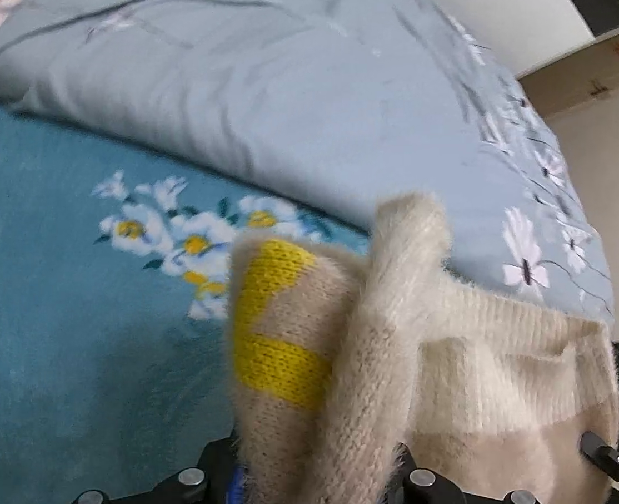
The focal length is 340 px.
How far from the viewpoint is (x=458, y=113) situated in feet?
2.012

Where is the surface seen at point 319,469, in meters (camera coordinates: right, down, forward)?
(0.003, 0.052, 0.070)

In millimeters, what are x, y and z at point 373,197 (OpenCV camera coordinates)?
(73, -64, 389)

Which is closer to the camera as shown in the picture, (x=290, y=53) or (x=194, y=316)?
(x=194, y=316)

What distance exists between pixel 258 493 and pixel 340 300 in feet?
0.188

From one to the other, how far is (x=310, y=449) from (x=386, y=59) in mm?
596

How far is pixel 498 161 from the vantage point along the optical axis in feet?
2.102

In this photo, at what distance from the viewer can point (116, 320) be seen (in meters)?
0.256

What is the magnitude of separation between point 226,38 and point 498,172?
0.551m

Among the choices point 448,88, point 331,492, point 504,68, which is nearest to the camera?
point 331,492

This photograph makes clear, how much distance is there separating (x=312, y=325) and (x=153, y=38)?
0.387 m

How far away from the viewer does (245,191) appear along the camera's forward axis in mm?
357

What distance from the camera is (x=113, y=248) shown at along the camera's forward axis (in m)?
0.273

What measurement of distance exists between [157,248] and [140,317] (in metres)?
0.065

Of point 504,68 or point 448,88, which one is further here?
point 504,68

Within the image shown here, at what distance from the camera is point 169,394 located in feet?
0.850

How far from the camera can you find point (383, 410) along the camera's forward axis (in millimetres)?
74

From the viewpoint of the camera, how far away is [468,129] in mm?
614

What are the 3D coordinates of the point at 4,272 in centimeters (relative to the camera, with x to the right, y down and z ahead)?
(-26.5, 0.1, 21.3)

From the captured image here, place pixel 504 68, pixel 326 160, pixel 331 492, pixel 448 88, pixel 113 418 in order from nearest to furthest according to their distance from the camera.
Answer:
pixel 331 492 → pixel 113 418 → pixel 326 160 → pixel 448 88 → pixel 504 68

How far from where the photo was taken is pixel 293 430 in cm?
8.0

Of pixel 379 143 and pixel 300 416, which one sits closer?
pixel 300 416

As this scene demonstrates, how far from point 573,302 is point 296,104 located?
712 mm
